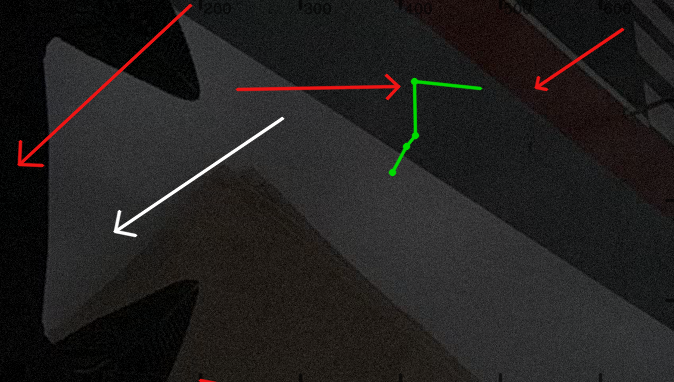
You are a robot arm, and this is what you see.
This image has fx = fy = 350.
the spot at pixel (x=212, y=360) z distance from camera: 0.23 m
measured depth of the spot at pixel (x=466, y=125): 1.75 m
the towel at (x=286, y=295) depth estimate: 0.26 m
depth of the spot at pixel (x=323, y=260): 0.28 m
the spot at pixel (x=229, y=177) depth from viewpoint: 0.27 m
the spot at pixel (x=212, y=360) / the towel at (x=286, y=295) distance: 0.07 m
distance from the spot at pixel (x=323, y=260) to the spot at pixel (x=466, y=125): 1.66 m
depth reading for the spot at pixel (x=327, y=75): 1.44 m
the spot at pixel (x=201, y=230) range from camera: 0.25 m
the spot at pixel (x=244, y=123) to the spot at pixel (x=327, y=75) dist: 1.22 m
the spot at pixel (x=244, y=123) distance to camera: 0.29 m
